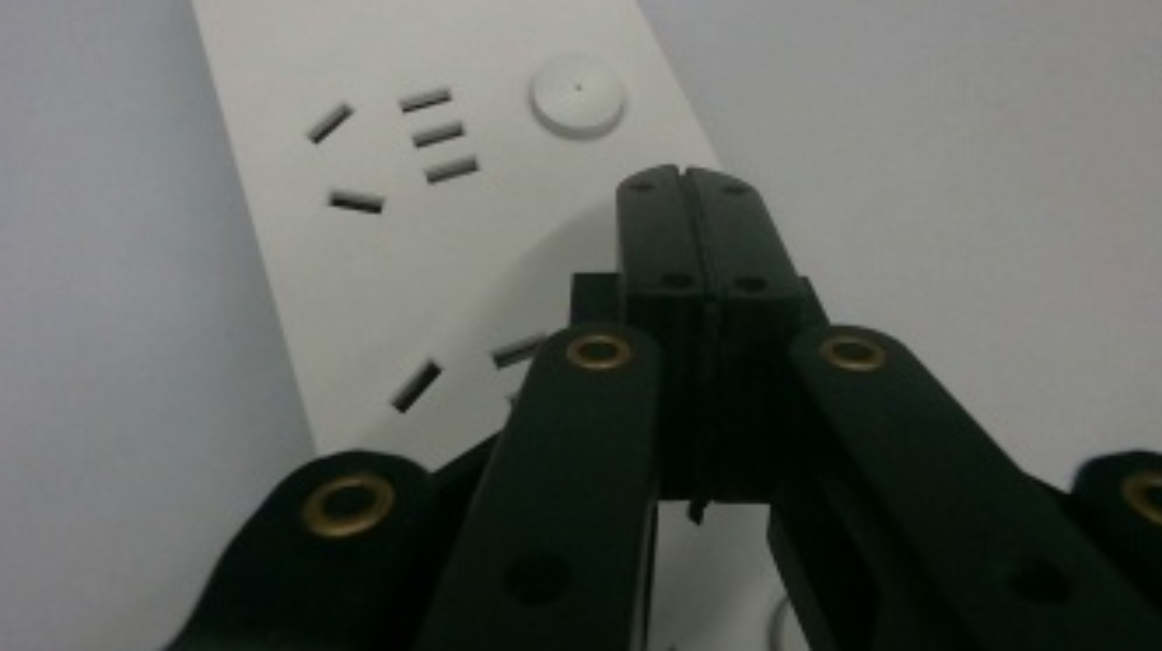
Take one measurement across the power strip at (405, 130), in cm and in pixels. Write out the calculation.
True size ≈ 6.7 cm
Edge pixels: (244, 175), (662, 59)
Size in pixels = sqrt((662 - 244)^2 + (175 - 59)^2) = 434 px
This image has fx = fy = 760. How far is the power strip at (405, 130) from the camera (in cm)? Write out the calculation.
Depth = focal length * true size / size in pixels = 760 * 6.7 / 434 = 11.7 cm
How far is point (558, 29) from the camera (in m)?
0.13
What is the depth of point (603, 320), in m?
0.09
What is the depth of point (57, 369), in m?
0.12
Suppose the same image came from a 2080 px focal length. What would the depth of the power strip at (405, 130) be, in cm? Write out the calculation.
Depth = focal length * true size / size in pixels = 2080 * 6.7 / 434 = 32.1 cm
